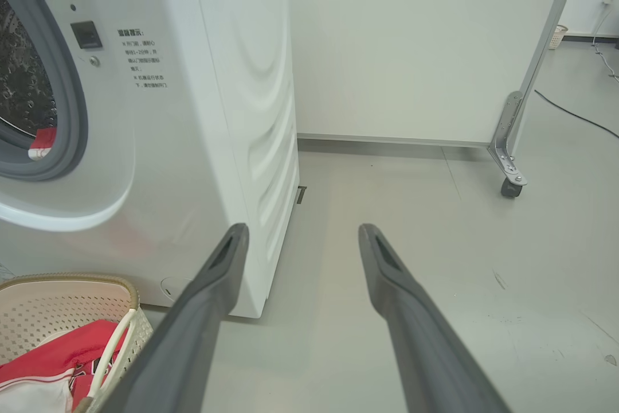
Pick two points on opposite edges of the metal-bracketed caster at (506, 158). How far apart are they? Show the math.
Physical size ~ 25.7 cm
Endpoints: (504, 104), (509, 196)
Size in pixels = sqrt((509 - 504)**2 + (196 - 104)**2) = 92 px
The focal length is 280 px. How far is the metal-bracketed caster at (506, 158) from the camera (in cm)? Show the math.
Distance from the camera = focal length * physical size / size in pixels = 280 * 25.7 / 92 = 78.2 cm
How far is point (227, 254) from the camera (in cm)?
9.1
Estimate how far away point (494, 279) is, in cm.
56.6
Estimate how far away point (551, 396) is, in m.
0.40
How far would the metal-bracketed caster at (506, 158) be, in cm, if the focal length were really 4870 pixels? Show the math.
Distance from the camera = focal length * physical size / size in pixels = 4870 * 25.7 / 92 = 1360.4 cm
